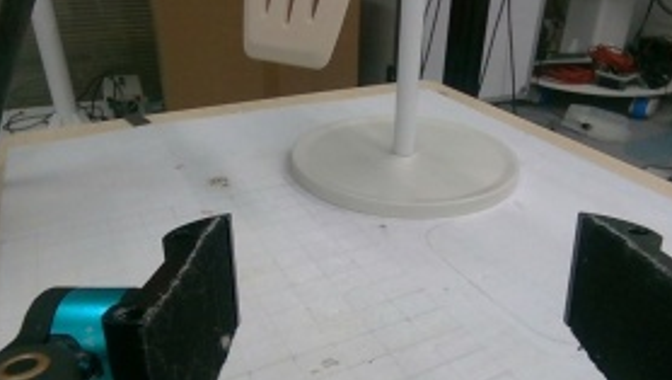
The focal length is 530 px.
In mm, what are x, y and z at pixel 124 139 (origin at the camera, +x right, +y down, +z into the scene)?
(-219, -52, 555)

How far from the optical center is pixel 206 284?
88mm

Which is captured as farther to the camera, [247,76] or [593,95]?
[593,95]

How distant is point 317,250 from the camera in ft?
1.195

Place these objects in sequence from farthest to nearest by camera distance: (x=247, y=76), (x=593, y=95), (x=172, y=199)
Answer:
(x=593, y=95), (x=247, y=76), (x=172, y=199)

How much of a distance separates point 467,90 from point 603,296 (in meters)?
1.563

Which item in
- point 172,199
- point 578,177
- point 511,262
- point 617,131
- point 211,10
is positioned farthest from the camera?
point 617,131

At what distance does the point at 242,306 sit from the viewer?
31.0 centimetres

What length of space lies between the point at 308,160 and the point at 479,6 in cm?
118.5

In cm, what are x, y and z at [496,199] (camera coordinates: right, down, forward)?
(13.1, 0.8, 42.5)

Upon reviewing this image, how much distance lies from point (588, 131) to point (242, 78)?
5.591ft

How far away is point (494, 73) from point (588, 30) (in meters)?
0.930

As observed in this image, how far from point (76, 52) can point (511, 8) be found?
6.243 feet

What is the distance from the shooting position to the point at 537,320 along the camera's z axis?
297 mm

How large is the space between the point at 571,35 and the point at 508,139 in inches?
112.25

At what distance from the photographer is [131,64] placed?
97.34 inches

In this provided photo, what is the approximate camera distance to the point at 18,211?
415 mm

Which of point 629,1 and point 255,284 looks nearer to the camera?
point 255,284

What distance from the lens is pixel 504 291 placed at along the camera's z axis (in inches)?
12.70

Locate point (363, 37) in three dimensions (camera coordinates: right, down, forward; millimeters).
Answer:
(130, -695, 2469)

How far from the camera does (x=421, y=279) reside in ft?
1.093

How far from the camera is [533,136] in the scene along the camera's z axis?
569mm

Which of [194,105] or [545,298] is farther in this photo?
[194,105]
